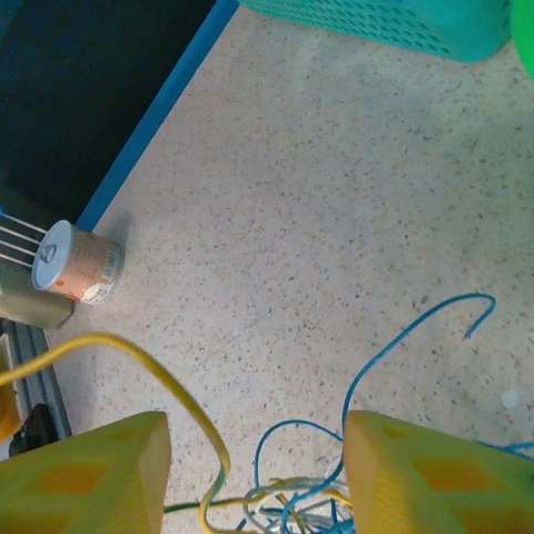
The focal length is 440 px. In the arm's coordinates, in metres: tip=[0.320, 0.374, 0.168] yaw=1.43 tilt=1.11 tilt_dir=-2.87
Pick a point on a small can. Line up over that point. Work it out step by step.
Small can: at (77, 263)
Where the gripper would land: (465, 471)
Error right in the picture ≈ -0.300 m
Error up in the picture ≈ 0.198 m
Picture right, in the arm's axes = (cos(yaw), sin(yaw)) = (cos(1.43), sin(1.43)) = (0.140, 0.990)
Picture up, in the arm's axes = (-sin(yaw), cos(yaw)) = (-0.990, 0.140)
Move = error right × picture right + error up × picture up = -0.300 × (0.140, 0.990) + 0.198 × (-0.990, 0.140) = (-0.238, -0.269) m
Target = tip + move = (0.320, 0.374) + (-0.238, -0.269) = (0.082, 0.105) m
Length of the move = √((-0.238)² + (-0.269)²) = 0.359 m
Lined up already (within 0.02 m)? 0.359 ≥ 0.02, so no
